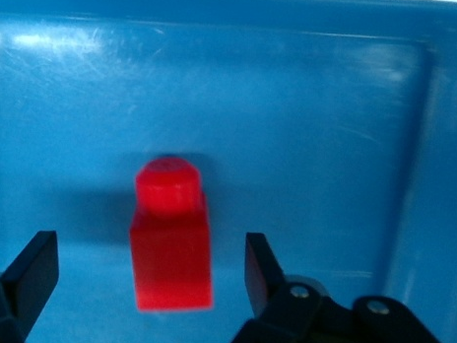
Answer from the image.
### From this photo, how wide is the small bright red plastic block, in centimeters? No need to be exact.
3 cm

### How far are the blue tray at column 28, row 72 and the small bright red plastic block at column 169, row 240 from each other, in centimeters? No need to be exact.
9 cm

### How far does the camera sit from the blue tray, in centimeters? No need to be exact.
16 cm

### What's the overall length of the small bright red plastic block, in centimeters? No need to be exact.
6 cm

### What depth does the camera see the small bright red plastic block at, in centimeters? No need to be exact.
15 cm

